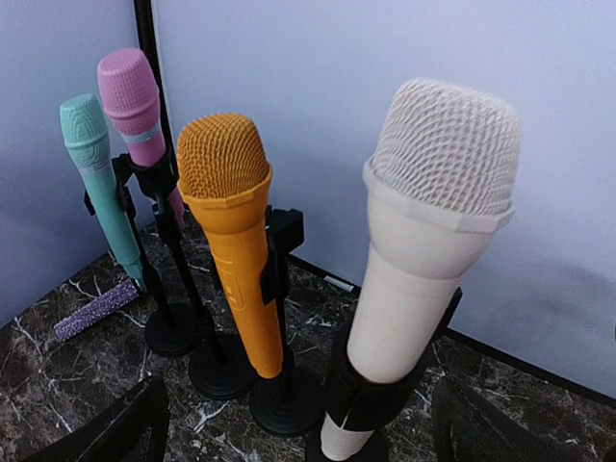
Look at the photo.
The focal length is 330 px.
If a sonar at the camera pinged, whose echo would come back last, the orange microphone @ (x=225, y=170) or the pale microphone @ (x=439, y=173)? the orange microphone
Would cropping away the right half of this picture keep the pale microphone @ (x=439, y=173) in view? no
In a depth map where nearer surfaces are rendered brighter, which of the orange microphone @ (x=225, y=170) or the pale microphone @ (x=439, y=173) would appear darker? the orange microphone
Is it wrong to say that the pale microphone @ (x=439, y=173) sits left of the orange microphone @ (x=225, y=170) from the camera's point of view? yes
